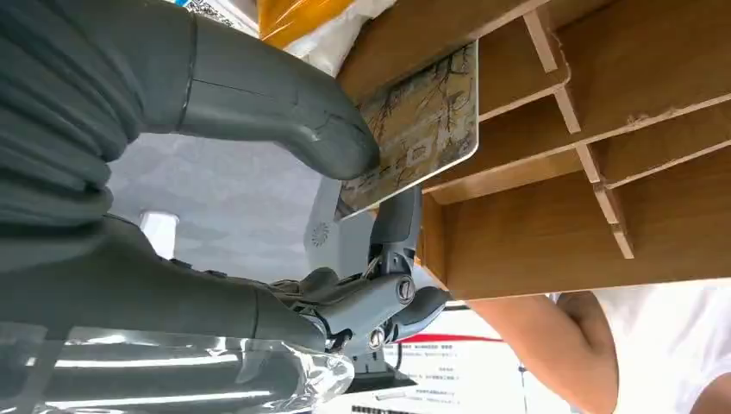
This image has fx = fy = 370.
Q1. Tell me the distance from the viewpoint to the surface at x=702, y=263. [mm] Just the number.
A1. 155

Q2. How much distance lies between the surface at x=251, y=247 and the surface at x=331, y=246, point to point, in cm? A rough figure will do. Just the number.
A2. 252

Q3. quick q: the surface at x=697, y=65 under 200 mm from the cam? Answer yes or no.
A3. Yes

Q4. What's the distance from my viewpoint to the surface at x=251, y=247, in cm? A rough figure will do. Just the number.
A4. 363

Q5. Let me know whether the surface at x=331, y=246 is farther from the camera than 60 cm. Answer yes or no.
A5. Yes

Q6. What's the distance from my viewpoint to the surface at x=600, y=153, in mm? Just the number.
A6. 148

